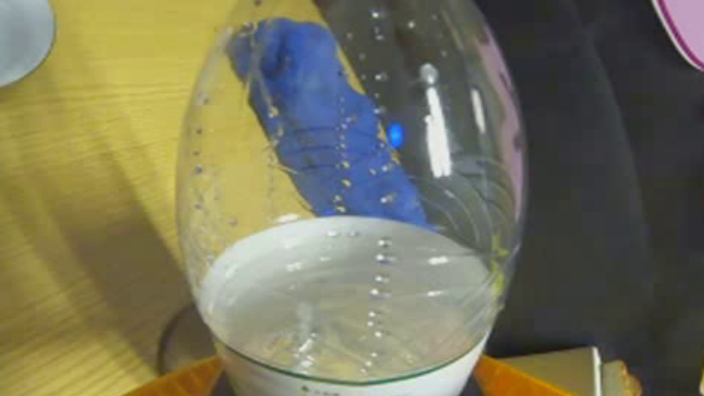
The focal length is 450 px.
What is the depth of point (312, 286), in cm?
7.8
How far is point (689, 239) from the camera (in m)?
0.38
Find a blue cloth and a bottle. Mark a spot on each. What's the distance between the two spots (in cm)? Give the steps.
Blue cloth: at (315, 114), depth ≈ 6.9 cm
Bottle: at (348, 203), depth ≈ 7.2 cm
Difference across the image ≈ 1.6 cm
Depth difference = 7.2 - 6.9 = 0.3 cm
Distance = sqrt(difference across the image^2 + depth difference^2) = sqrt(1.6^2 + 0.3^2) = 1.6 cm
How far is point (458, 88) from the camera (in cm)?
7.1
